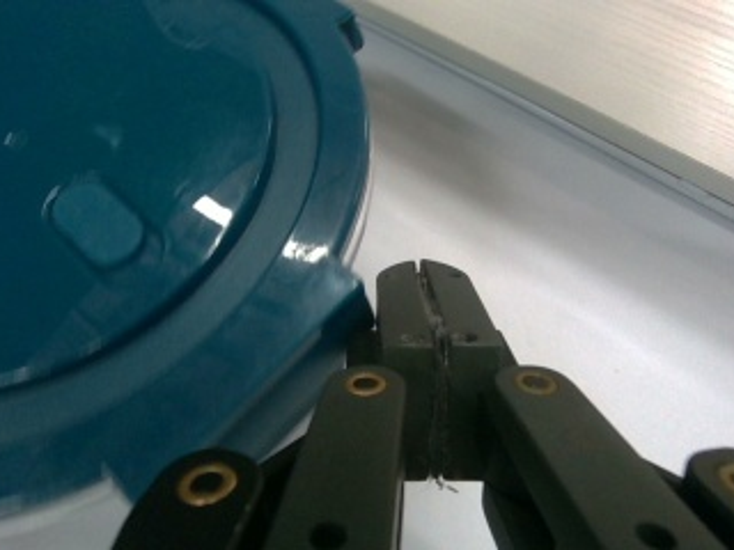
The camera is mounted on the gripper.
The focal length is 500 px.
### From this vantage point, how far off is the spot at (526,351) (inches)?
6.0 inches

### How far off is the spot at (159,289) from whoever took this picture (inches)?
3.6 inches

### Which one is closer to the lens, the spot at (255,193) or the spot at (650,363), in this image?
the spot at (255,193)

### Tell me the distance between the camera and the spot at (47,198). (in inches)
4.0 inches

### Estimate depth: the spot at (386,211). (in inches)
6.9 inches

